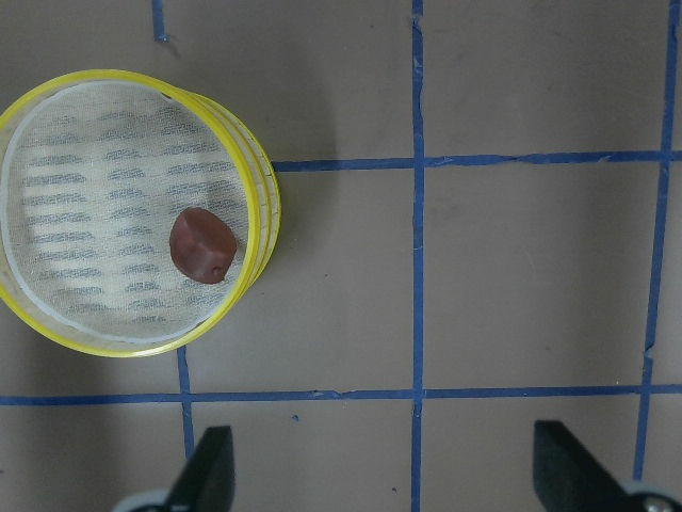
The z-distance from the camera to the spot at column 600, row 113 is 0.464 m.
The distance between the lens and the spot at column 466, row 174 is 0.478 m.
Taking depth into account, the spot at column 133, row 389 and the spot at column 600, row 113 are 0.543 m apart.
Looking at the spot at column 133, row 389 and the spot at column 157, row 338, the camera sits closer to the spot at column 157, row 338.
